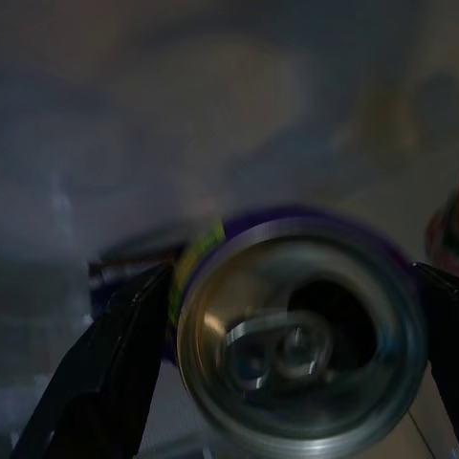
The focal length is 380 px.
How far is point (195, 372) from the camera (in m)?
0.09
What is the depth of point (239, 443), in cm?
8.4
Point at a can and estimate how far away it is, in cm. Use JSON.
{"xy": [296, 320], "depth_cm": 8.6}
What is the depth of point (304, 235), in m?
0.09
